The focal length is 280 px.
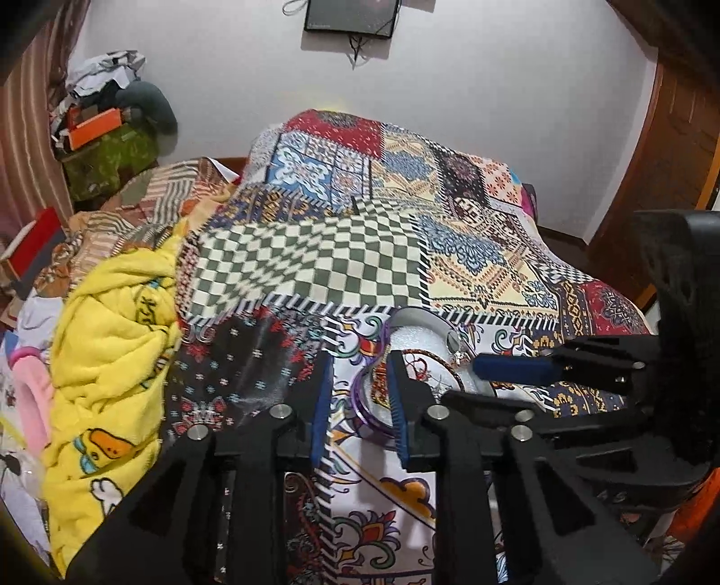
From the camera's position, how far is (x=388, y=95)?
43.95 inches

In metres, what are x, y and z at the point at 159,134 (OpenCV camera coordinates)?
(-1.141, -0.883, 1.067)

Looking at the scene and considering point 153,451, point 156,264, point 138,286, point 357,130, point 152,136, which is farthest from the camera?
point 152,136

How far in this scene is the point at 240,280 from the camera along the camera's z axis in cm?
26.4

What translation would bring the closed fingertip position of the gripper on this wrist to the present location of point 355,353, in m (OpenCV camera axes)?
(-0.004, 0.012, 0.071)

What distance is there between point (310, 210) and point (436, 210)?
26.5 cm

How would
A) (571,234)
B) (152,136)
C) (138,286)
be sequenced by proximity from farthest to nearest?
(571,234) → (152,136) → (138,286)

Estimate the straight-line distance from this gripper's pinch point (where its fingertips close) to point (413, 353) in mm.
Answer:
70

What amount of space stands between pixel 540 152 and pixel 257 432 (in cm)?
188.5

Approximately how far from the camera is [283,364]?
0.656ft

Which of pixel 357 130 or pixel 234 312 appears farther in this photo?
pixel 357 130

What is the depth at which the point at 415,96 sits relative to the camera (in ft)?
3.673

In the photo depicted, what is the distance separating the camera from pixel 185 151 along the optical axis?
1.206m

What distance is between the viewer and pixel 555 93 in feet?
3.228

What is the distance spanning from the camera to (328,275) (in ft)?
0.782

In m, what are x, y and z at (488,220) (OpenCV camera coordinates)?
(0.296, -0.162, 0.580)

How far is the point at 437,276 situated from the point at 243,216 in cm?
30.8

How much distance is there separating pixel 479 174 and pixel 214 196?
667 mm

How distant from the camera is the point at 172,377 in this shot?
0.704ft

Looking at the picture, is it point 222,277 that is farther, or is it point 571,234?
point 571,234

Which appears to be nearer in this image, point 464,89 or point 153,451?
point 153,451

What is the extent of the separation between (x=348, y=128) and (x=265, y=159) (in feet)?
0.814

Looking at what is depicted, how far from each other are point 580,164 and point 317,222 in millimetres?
1994

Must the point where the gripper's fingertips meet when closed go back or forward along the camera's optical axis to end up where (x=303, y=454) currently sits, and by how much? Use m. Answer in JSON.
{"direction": "back", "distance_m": 0.065}

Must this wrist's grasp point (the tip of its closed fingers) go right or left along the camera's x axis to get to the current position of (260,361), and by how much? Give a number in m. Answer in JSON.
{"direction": "left", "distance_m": 0.075}

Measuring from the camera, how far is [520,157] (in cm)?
132.8

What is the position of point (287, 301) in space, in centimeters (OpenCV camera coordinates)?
(-5.9, 0.9, 21.6)
